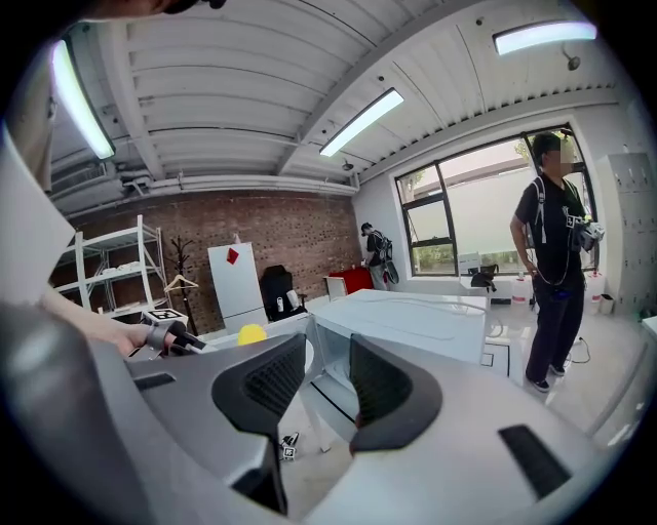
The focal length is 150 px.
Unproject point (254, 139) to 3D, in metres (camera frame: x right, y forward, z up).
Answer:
(-1.025, 1.678, 1.637)

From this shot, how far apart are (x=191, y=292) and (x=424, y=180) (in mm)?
4435

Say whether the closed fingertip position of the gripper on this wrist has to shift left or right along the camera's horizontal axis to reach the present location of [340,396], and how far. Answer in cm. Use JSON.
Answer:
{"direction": "right", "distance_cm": 4.0}

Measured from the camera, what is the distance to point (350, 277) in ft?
8.888

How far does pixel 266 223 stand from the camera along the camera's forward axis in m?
2.551

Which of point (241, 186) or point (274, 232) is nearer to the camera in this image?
point (241, 186)

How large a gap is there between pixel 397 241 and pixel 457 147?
2.058 m

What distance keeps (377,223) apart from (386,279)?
4.239 ft

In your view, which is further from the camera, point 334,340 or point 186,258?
point 186,258

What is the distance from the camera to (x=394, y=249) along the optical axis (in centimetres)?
311.5

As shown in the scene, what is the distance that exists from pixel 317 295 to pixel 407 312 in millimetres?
2822

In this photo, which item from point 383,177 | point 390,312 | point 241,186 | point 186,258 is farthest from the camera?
point 383,177

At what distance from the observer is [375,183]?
10.311ft

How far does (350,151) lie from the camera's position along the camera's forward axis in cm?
237.4

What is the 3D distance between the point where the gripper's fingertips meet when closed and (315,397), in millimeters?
470

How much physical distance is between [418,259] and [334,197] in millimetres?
2302

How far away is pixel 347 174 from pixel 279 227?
1.989 meters

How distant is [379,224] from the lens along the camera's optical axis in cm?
329.5

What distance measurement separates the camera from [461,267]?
2.076 m

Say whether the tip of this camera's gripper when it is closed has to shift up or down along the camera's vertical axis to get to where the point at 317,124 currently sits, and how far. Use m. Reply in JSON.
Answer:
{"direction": "up", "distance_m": 1.602}

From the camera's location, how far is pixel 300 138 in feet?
5.622

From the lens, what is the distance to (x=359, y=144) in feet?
7.193

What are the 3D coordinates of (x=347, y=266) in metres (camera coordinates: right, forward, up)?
(0.414, 3.512, -0.142)

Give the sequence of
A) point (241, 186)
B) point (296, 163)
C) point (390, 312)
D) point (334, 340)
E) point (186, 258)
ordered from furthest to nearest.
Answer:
point (296, 163) → point (241, 186) → point (186, 258) → point (334, 340) → point (390, 312)

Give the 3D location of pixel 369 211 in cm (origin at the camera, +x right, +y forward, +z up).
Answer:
(91.6, 343.3, 111.4)

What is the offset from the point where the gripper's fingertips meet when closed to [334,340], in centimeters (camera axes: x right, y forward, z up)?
(2.5, 42.3, -24.5)

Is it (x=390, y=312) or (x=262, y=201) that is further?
(x=262, y=201)
